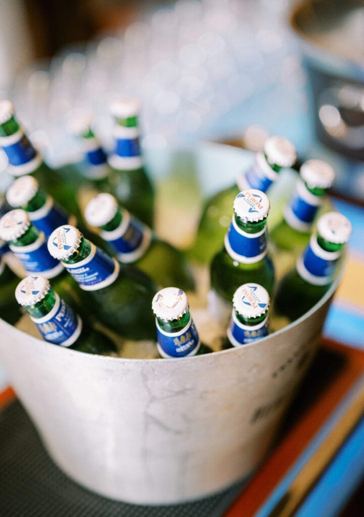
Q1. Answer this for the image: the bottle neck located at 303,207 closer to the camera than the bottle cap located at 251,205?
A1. No

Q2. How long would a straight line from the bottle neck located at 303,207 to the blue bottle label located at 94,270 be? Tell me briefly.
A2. Looks like 9.3 in.

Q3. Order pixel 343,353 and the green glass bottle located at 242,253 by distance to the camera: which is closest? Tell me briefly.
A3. Going with the green glass bottle located at 242,253.

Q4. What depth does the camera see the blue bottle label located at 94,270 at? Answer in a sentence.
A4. Its depth is about 26.0 in.

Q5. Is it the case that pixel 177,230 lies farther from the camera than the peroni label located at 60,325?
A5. Yes

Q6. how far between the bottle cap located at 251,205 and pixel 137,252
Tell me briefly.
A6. ~7.7 in

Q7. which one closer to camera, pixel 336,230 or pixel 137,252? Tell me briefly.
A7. pixel 336,230

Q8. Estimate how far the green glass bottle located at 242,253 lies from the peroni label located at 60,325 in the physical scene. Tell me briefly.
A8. Around 6.8 in, point to point.

